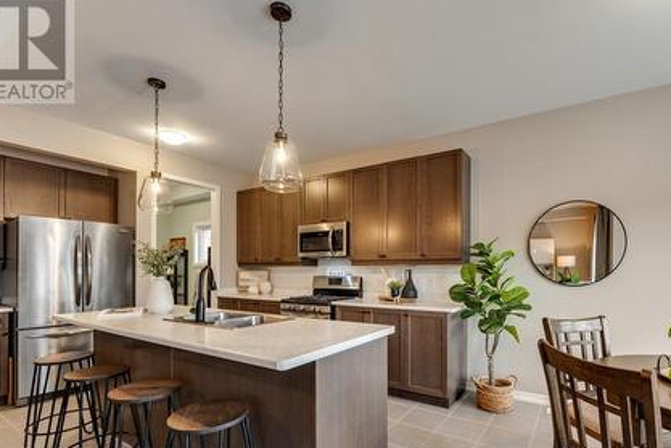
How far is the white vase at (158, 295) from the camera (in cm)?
262.3
